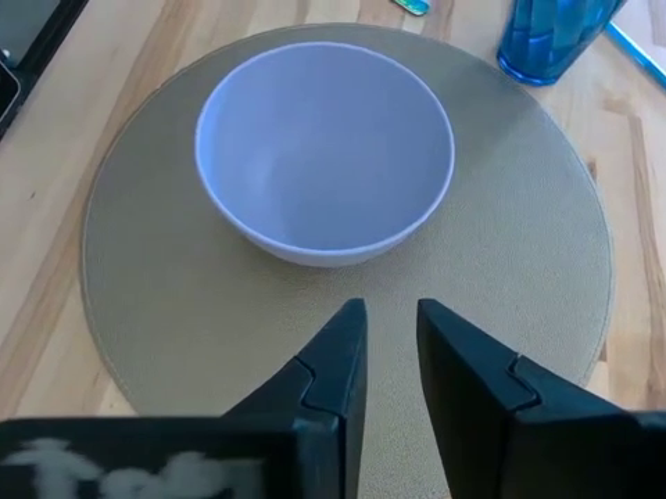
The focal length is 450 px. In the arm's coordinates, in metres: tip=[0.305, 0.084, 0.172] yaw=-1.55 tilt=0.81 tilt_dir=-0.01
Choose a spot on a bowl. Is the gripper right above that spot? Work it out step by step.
Bowl: pixel (325, 133)
Spot straight below the gripper: (365, 406)
Offset right in the image ≈ -0.030 m
Offset up in the image ≈ 0.182 m
Image right, in the arm's axes = (cos(yaw), sin(yaw)) = (cos(-1.55), sin(-1.55)) = (0.021, -1.000)
Image up, in the arm's axes = (-sin(yaw), cos(yaw)) = (1.000, 0.021)
Move = offset right * image right + offset up * image up = -0.030 * (0.021, -1.000) + 0.182 * (1.000, 0.021) = (0.181, 0.034) m
New position = tip + move = (0.305, 0.084) + (0.181, 0.034) = (0.486, 0.118) m
Distance to move = sqrt(0.181^2 + 0.034^2) = 0.184 m
Lined up (within 0.02 m)? 0.184 >= 0.02, so no
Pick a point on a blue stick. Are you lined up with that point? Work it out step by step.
Blue stick: pixel (627, 46)
Spot straight below the gripper: (365, 406)
Offset right in the image ≈ 0.248 m
Offset up in the image ≈ 0.323 m
Image right, in the arm's axes = (cos(yaw), sin(yaw)) = (cos(-1.55), sin(-1.55)) = (0.021, -1.000)
Image up, in the arm's axes = (-sin(yaw), cos(yaw)) = (1.000, 0.021)
Move = offset right * image right + offset up * image up = 0.248 * (0.021, -1.000) + 0.323 * (1.000, 0.021) = (0.328, -0.241) m
New position = tip + move = (0.305, 0.084) + (0.328, -0.241) = (0.633, -0.157) m
Distance to move = sqrt(0.328^2 + (-0.241)^2) = 0.407 m
Lined up (within 0.02 m)? 0.407 >= 0.02, so no
